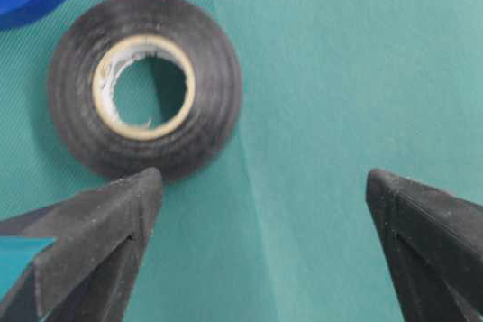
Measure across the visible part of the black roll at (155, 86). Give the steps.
True span ≈ 6.9 cm
Edges: (48, 80), (240, 91)
Span in the image = sqrt((240 - 48)^2 + (91 - 80)^2) = 192 px
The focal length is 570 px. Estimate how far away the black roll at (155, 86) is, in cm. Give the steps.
Depth = focal length * true span / span in the image = 570 * 6.9 / 192 = 20.5 cm
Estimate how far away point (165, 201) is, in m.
0.219
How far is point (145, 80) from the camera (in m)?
0.223
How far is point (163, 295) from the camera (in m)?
0.217
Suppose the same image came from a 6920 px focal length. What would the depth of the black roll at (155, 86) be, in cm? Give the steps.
Depth = focal length * true span / span in the image = 6920 * 6.9 / 192 = 248.7 cm
